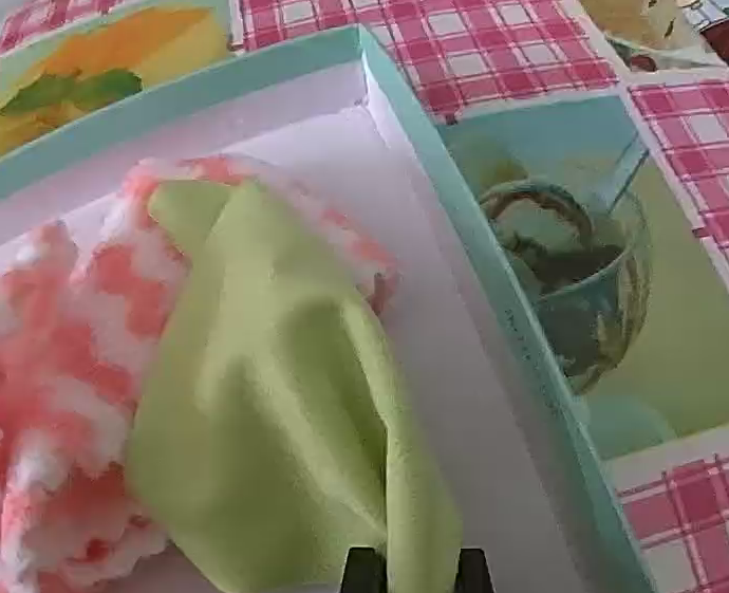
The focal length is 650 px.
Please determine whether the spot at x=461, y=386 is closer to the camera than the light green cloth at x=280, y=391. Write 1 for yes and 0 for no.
0
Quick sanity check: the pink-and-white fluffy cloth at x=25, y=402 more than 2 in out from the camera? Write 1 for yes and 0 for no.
1
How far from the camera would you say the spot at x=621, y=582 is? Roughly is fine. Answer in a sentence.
The z-distance from the camera to the spot at x=621, y=582 is 0.11 m.
